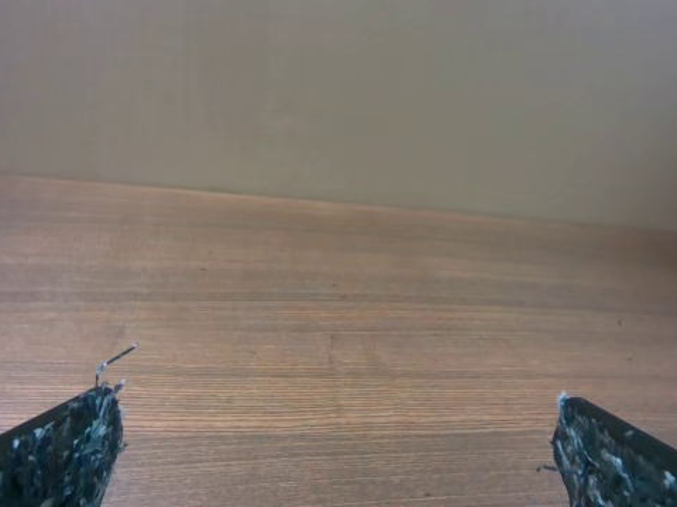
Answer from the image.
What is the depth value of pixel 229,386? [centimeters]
About 32.4 centimeters.

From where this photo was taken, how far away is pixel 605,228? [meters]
About 0.716 meters from the camera.

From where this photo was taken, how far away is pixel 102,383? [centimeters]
That's 30.9 centimeters.

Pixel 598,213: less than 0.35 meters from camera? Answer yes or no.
no

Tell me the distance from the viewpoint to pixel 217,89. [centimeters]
Around 55.4 centimeters.

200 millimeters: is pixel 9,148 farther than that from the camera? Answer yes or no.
yes

